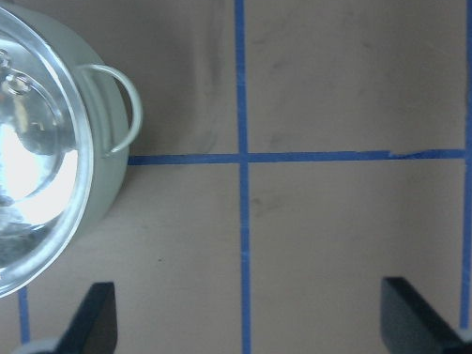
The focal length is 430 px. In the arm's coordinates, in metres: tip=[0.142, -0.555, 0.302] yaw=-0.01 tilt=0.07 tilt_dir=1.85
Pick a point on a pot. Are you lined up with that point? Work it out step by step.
Pot: pixel (21, 132)
Where the gripper would land: (230, 175)
Error right in the picture ≈ -0.201 m
Error up in the picture ≈ 0.051 m
Picture right, in the arm's axes = (cos(yaw), sin(yaw)) = (cos(-0.01), sin(-0.01)) = (1.000, -0.010)
Picture up, in the arm's axes = (-sin(yaw), cos(yaw)) = (0.010, 1.000)
Move = error right × picture right + error up × picture up = -0.201 × (1.000, -0.010) + 0.051 × (0.010, 1.000) = (-0.200, 0.053) m
Goal = tip + move = (0.142, -0.555) + (-0.200, 0.053) = (-0.058, -0.502) m
Length of the move = √((-0.200)² + 0.053²) = 0.207 m
Lined up (within 0.02 m)? 0.207 ≥ 0.02, so no
